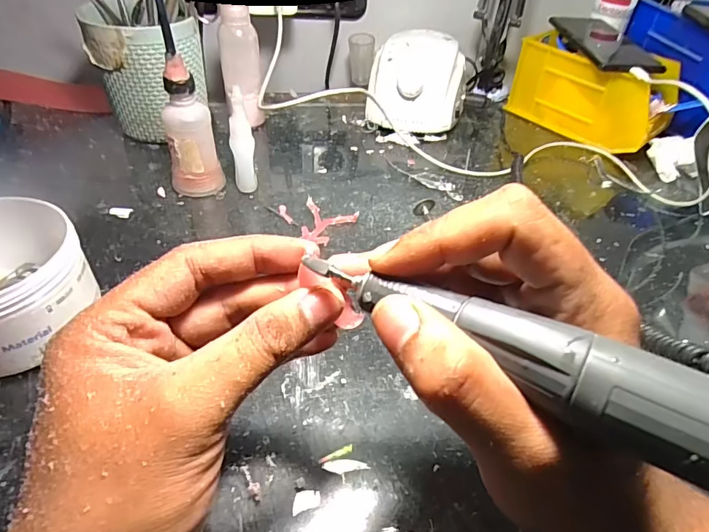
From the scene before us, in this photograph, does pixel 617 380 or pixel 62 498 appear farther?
pixel 62 498

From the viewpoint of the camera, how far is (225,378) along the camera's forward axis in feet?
0.494

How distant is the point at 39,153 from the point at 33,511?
40.2 cm

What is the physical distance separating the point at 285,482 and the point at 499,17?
52.2 cm

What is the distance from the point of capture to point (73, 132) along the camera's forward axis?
475 millimetres

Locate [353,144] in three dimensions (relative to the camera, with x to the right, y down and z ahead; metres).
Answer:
(0.000, -0.130, 0.490)

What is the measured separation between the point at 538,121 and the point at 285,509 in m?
0.508

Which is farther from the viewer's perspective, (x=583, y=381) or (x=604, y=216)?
(x=604, y=216)

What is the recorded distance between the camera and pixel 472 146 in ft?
1.651

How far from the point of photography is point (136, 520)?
0.444 ft

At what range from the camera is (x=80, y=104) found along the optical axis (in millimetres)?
517

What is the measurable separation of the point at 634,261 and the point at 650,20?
15.35 inches

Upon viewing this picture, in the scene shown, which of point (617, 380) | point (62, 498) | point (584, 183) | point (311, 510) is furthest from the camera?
point (584, 183)

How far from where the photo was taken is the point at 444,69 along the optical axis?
19.31 inches

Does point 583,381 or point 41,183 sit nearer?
point 583,381

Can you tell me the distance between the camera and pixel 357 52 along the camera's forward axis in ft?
1.758

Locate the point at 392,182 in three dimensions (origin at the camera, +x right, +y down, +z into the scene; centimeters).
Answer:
(3.8, -8.1, 44.2)

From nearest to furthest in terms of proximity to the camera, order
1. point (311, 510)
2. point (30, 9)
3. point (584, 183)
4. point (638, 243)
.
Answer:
point (311, 510)
point (638, 243)
point (584, 183)
point (30, 9)

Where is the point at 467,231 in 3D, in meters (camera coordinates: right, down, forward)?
(0.034, -0.010, 0.135)

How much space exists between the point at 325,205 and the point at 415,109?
6.56 inches

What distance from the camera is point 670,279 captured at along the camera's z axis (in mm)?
360

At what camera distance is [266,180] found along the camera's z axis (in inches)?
17.04

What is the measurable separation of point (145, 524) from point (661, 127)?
1.976ft
